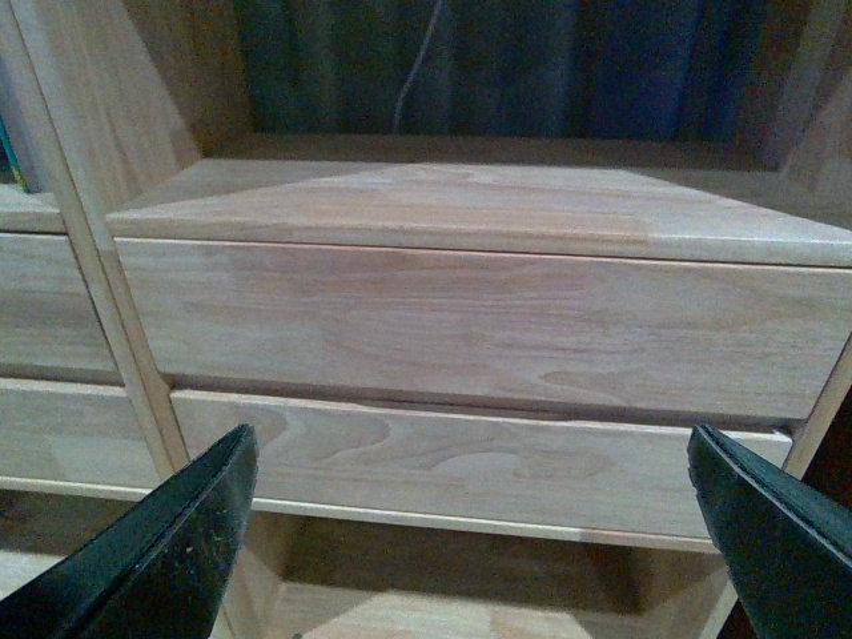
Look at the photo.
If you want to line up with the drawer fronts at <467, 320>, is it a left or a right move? right
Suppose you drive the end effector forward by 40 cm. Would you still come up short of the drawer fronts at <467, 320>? nope
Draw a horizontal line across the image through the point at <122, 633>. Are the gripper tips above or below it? above
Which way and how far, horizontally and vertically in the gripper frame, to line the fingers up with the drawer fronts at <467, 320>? right 2.3 cm / down 13.1 cm
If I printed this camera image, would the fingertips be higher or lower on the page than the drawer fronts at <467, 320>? lower
